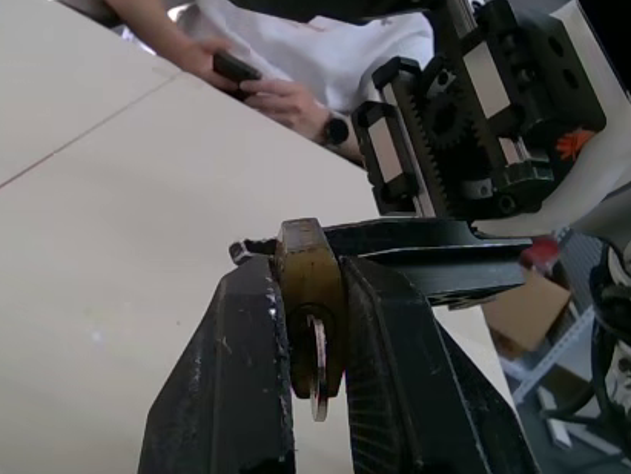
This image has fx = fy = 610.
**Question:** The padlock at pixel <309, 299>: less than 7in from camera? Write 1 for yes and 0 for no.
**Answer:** 1

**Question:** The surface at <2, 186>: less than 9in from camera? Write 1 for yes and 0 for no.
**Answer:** 0

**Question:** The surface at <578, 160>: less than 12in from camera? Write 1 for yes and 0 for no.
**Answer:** 1

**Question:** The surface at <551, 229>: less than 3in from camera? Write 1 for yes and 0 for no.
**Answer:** 0

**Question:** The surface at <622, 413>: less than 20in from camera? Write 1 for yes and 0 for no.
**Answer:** 1

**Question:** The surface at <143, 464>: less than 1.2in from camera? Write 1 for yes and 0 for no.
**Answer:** 0

